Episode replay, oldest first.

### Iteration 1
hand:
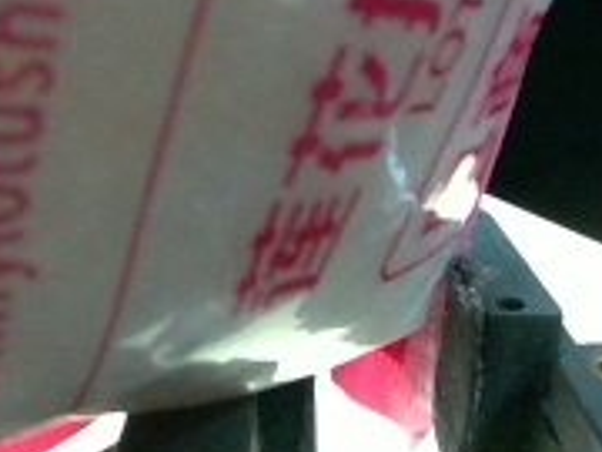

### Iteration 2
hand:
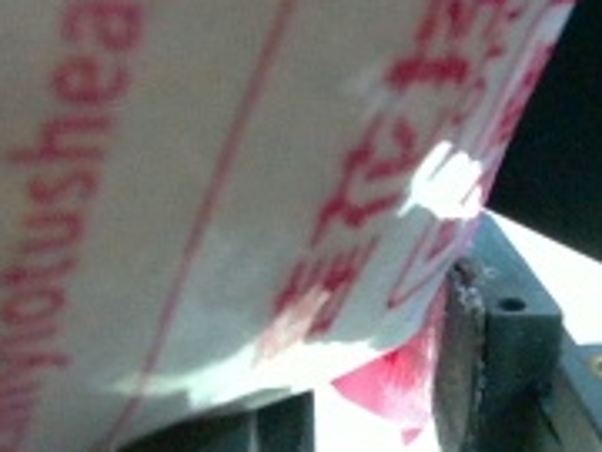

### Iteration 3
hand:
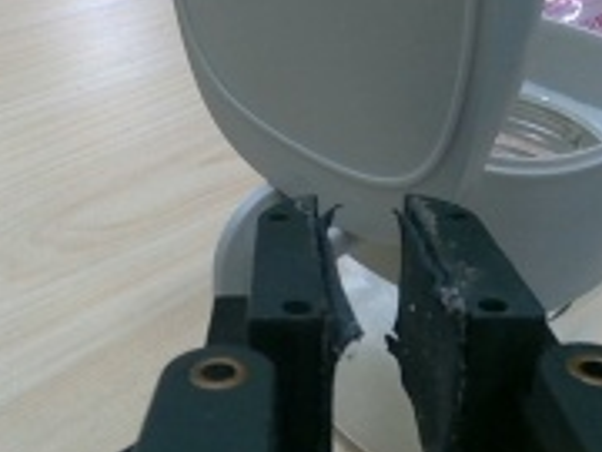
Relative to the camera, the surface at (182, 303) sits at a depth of 25.4 centimetres.
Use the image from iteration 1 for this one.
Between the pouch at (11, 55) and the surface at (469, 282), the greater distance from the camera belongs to the surface at (469, 282).
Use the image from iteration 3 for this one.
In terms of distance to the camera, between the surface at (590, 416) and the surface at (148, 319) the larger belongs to the surface at (148, 319).
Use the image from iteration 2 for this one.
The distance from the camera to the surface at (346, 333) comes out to 7.5 centimetres.
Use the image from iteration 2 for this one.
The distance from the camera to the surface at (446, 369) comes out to 8.5 centimetres.
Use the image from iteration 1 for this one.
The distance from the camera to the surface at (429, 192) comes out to 6.7 centimetres.
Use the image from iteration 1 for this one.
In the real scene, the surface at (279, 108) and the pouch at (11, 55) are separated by 1.8 centimetres, point to point.
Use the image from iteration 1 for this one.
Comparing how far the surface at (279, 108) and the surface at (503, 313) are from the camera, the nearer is the surface at (279, 108).
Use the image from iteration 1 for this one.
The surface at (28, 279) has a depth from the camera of 4.8 centimetres.
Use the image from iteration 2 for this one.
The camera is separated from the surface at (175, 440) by 6.5 centimetres.
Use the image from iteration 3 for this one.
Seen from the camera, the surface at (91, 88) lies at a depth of 39.3 centimetres.
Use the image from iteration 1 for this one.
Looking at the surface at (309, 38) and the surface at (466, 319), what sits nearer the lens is the surface at (309, 38).
